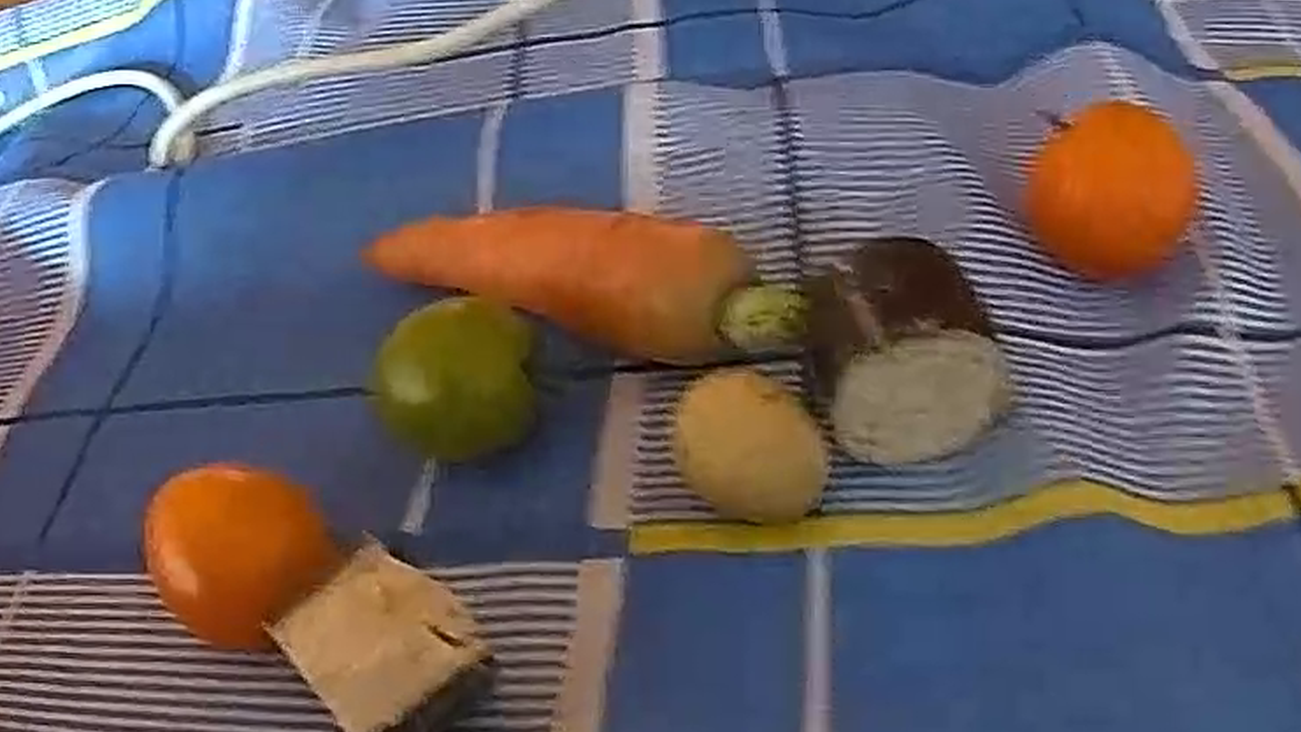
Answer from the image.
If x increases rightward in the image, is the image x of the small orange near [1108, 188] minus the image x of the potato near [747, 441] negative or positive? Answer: positive
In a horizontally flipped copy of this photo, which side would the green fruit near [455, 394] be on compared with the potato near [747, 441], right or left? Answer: right
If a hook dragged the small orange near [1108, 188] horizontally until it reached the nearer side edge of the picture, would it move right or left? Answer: right
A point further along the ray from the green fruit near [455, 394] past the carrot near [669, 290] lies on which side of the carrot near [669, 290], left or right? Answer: right
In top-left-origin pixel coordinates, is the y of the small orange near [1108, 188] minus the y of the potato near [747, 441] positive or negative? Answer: negative
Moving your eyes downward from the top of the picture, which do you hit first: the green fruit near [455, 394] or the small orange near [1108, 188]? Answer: the small orange
